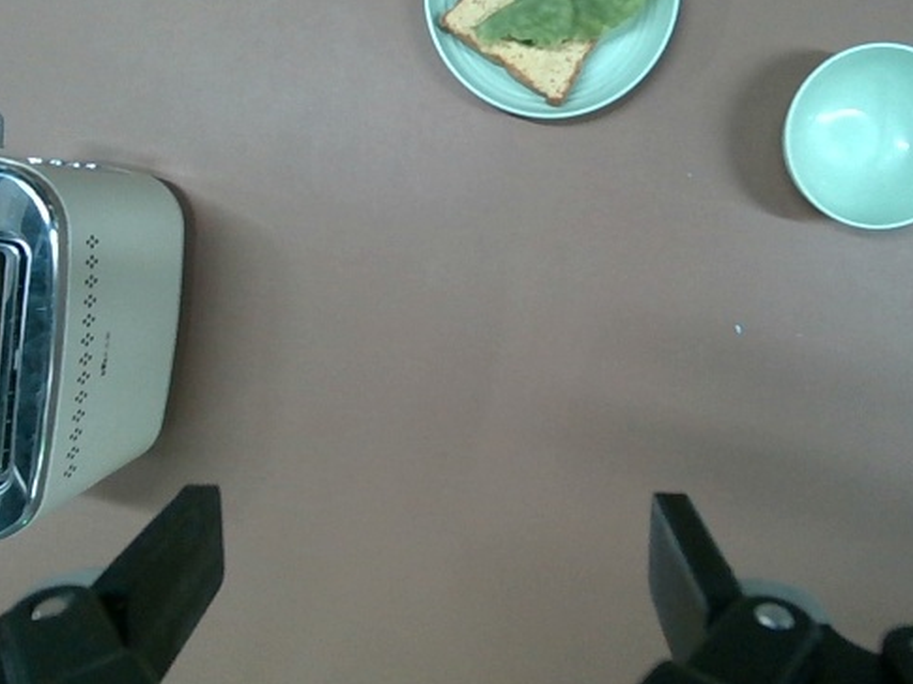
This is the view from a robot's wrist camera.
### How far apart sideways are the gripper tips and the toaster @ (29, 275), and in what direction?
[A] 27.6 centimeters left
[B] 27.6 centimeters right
[A]

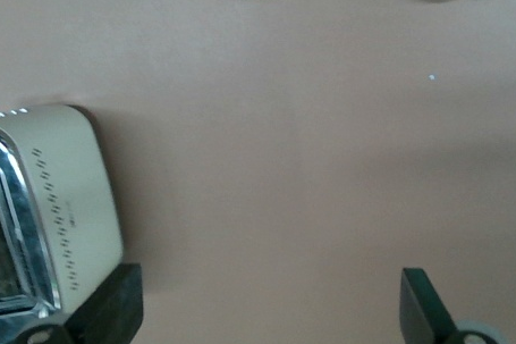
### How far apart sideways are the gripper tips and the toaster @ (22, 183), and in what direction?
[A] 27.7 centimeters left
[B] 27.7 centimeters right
[A]

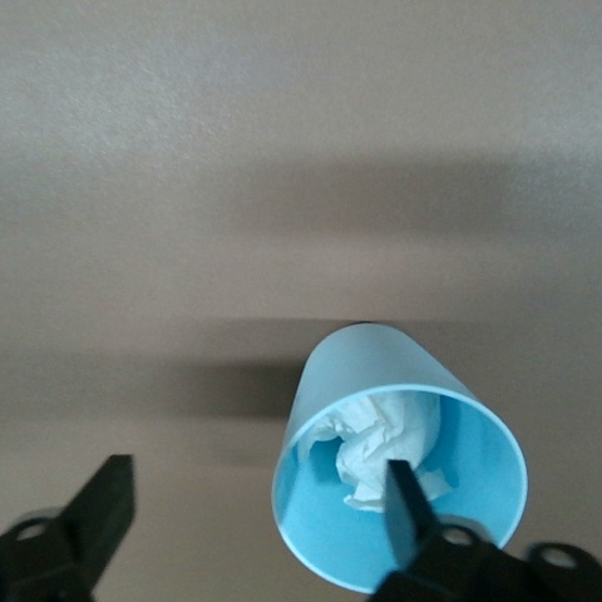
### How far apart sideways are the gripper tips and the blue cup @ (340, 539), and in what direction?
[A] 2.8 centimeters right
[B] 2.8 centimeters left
[A]

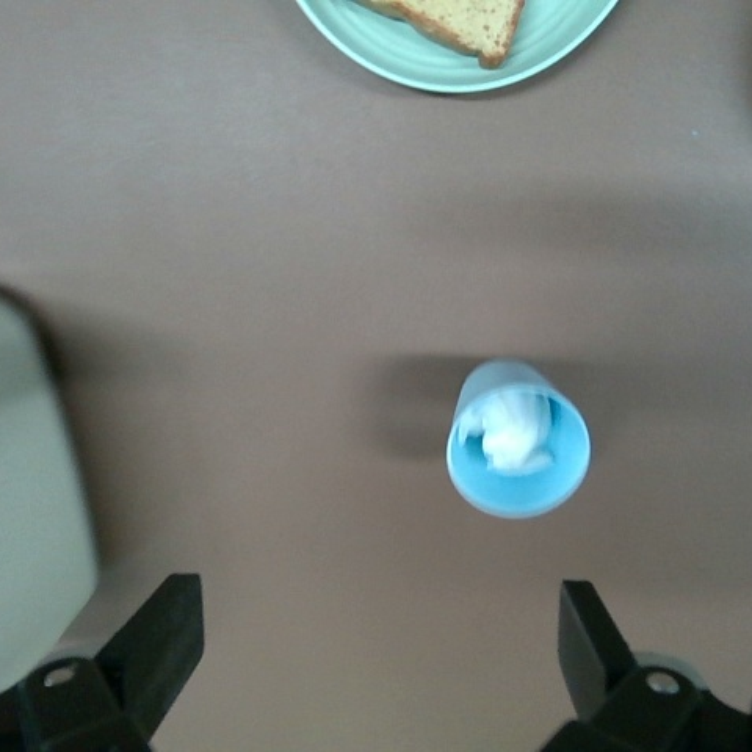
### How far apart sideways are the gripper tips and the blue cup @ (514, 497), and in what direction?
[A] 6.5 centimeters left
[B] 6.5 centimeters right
[B]

